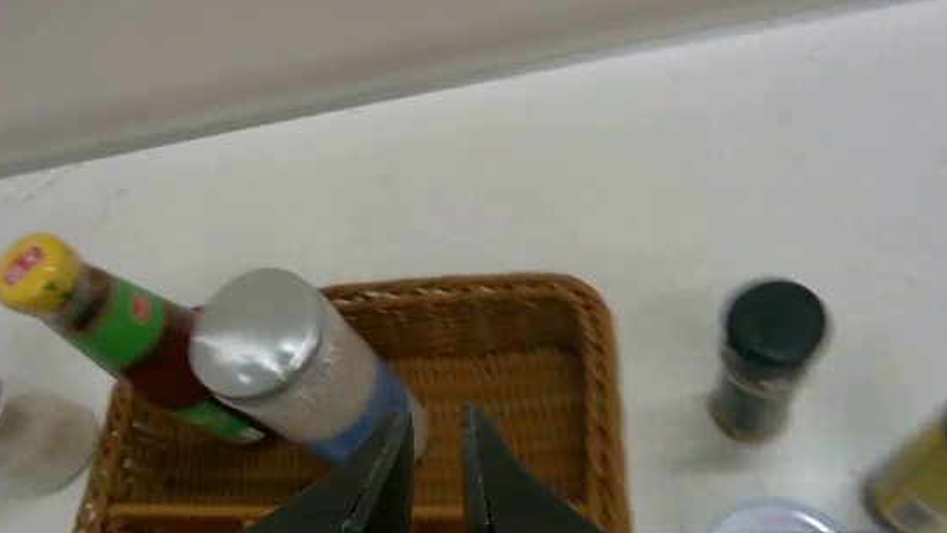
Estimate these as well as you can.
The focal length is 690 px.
[request] Along the gripper's pointing direction, would the small dark bottle at pixel (766, 359) lie beyond a 200 millimeters advance?
[reply] no
[request] What is the remaining forward travel for the fingers to reach the jar at pixel (290, 367) in millimeters?
[reply] approx. 81 millimeters
[request] how far do I still have to push forward to be even with the yellow bottle at pixel (942, 469)
(in millimeters)
[reply] approx. 43 millimeters
[request] How far should you strafe to line up with the jar at pixel (290, 367) in millimeters?
[reply] left: 60 millimeters
[request] is the gripper right of the small dark bottle at pixel (766, 359)
[reply] no
